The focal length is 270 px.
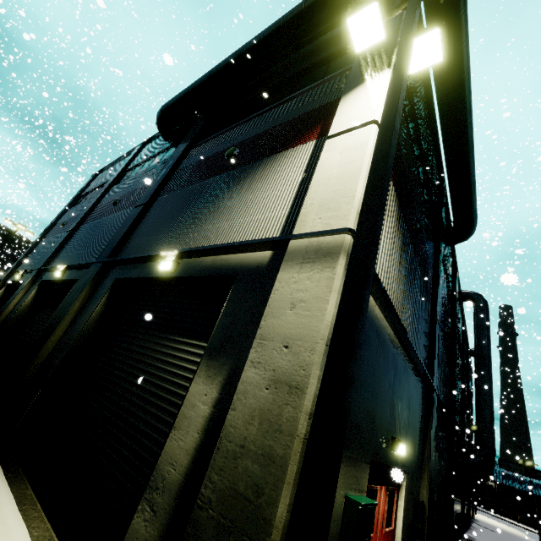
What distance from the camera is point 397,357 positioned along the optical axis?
620 cm

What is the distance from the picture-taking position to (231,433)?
2.93 m

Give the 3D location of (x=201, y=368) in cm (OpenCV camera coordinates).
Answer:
(-102, 145, 400)

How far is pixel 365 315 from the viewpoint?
85.4 inches

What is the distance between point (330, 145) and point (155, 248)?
523cm

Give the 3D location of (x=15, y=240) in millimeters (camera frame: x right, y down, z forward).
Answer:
(-47669, -5613, 50594)

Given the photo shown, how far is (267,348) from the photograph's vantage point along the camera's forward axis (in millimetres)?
3291

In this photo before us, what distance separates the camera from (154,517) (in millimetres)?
3104

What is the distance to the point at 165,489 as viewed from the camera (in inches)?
127

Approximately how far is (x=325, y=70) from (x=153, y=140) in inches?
518

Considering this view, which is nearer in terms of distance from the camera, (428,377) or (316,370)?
(316,370)

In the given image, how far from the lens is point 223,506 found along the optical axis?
256cm

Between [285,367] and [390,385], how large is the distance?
382 centimetres

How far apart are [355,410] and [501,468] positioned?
3537 inches

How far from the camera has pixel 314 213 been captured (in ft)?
13.9

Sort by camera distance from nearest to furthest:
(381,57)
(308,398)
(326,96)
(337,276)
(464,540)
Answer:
(308,398), (337,276), (381,57), (326,96), (464,540)

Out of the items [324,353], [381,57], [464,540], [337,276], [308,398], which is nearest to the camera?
[308,398]

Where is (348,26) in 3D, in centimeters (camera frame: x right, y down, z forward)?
(161, -502, 557)

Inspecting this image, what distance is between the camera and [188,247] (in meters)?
6.43

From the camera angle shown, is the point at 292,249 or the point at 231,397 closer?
the point at 231,397

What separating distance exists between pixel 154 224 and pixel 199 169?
242 centimetres

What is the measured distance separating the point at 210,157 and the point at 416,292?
314 inches

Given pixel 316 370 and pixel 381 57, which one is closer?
pixel 316 370
